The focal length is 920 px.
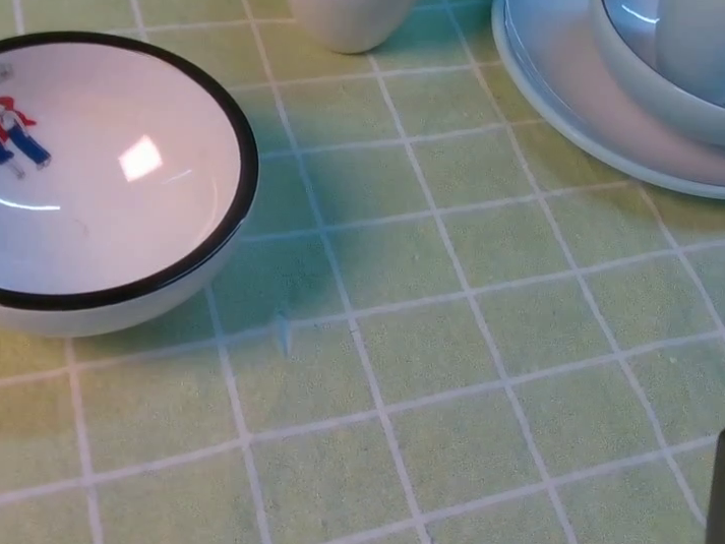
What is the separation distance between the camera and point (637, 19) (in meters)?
0.419

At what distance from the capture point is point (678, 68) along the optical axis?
1.322 feet

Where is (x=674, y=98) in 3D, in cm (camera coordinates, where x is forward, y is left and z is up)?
(37.7, -13.1, 7.3)

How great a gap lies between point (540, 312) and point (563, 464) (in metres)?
0.063

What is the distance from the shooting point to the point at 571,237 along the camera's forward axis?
37.9 centimetres

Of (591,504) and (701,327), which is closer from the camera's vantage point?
(591,504)

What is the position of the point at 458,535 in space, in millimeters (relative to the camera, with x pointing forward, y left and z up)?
(301, -31, -87)

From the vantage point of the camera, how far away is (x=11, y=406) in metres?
0.309

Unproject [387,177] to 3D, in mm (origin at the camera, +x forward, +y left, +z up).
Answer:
(386, -11, 40)

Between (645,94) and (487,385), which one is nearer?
(487,385)

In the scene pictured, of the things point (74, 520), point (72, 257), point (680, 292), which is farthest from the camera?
point (680, 292)

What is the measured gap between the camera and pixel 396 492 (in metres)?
0.307

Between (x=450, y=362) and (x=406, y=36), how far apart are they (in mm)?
177

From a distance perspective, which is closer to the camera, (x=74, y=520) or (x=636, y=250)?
(x=74, y=520)

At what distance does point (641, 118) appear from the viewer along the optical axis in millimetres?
415

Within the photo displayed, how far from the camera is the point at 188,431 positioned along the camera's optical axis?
0.311 metres

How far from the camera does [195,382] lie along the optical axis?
32.1cm

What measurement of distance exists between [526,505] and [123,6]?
0.281 meters

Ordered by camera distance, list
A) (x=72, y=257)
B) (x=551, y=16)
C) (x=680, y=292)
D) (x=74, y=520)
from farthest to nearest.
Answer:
(x=551, y=16) > (x=680, y=292) > (x=72, y=257) > (x=74, y=520)

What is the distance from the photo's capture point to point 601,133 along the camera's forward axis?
399 millimetres

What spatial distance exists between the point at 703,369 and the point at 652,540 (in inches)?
3.00

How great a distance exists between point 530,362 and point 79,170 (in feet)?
0.594

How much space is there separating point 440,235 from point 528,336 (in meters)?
0.055
